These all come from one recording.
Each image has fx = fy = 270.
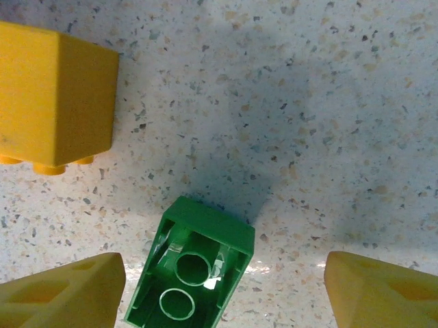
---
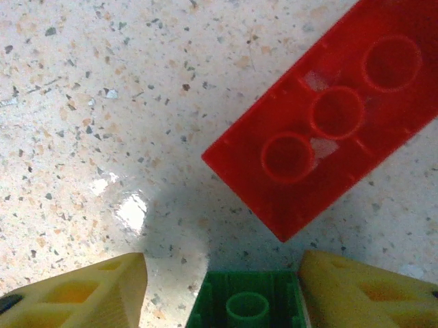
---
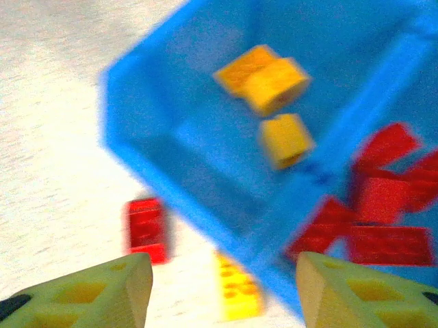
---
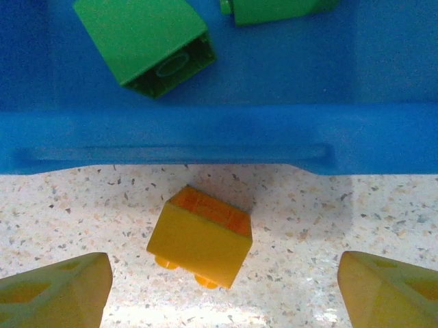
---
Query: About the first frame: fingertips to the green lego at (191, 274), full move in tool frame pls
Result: left: 0.5 inches; down: 0.1 inches; back: 0.0 inches
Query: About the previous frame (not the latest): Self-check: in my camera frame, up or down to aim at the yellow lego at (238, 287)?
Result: down
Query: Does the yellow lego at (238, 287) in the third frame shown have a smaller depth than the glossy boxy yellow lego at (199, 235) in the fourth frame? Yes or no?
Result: no
